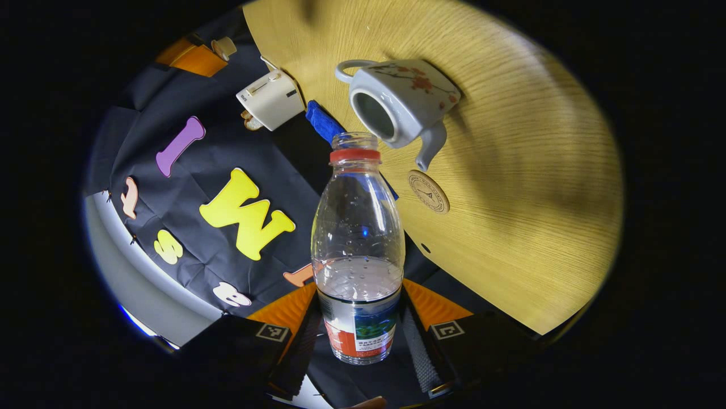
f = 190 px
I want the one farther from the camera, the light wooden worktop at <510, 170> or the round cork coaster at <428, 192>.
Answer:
round cork coaster
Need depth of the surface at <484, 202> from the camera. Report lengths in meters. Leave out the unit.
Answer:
0.231
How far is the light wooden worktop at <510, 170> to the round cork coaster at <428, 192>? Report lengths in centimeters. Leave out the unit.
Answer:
22.5
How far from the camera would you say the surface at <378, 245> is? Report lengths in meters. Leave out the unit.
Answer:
0.092
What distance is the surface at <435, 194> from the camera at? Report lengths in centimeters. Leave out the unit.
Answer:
35.1
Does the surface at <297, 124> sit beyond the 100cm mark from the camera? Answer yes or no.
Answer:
no
